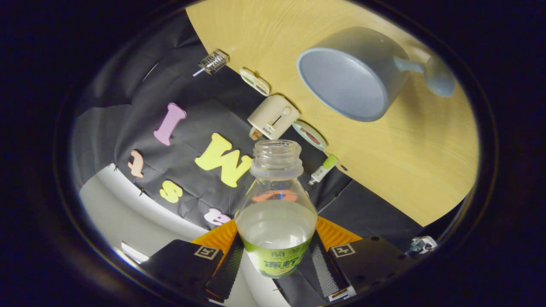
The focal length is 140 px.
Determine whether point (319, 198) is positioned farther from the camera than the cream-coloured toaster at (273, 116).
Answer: yes
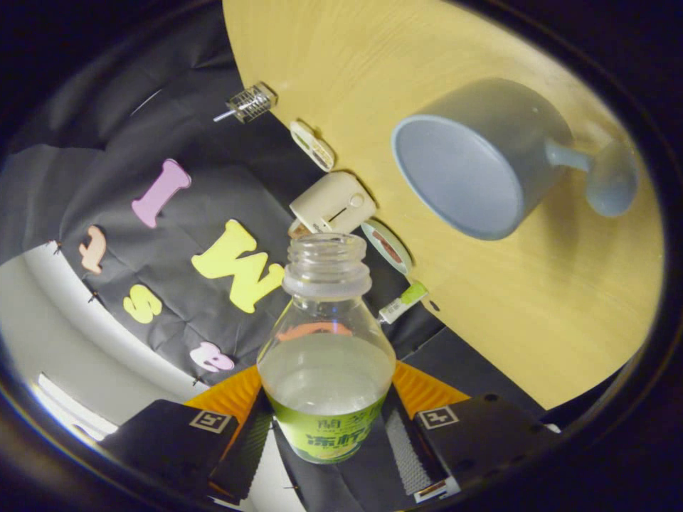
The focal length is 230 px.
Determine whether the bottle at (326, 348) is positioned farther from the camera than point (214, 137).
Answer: no
